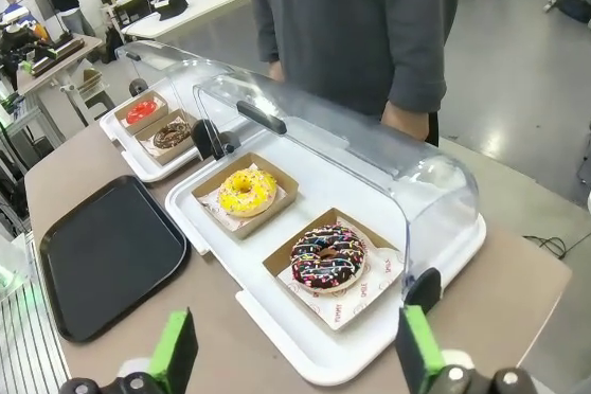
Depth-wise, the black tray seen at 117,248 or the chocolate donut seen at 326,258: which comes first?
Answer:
the chocolate donut
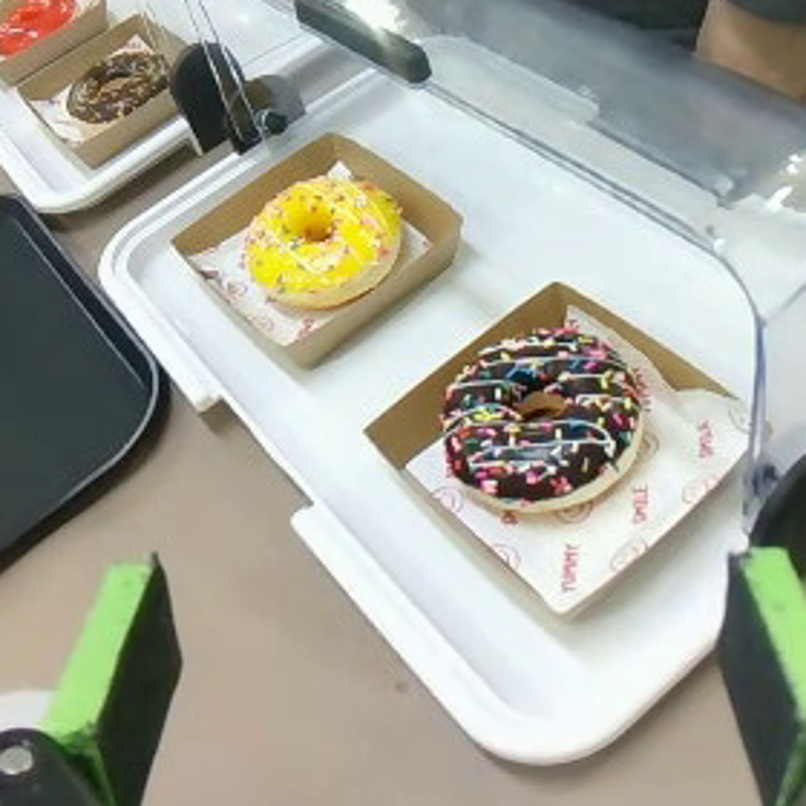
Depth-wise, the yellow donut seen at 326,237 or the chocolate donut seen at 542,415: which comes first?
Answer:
the chocolate donut
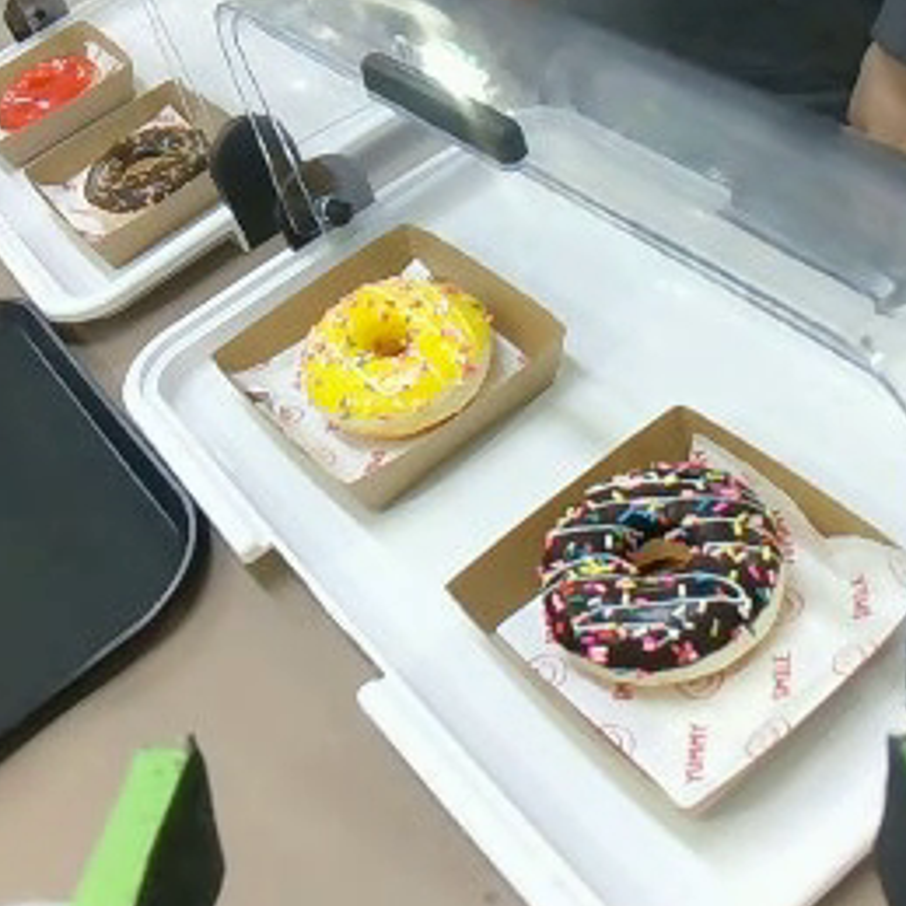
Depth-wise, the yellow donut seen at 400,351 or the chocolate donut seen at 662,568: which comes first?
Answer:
the chocolate donut
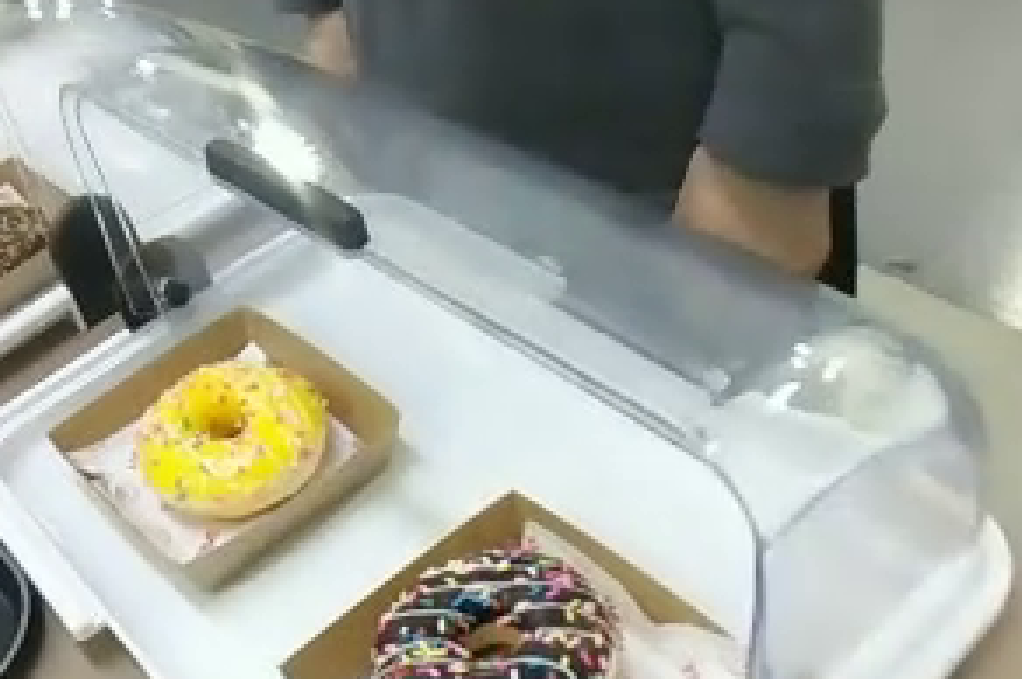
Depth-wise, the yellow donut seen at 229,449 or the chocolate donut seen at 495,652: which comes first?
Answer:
the chocolate donut
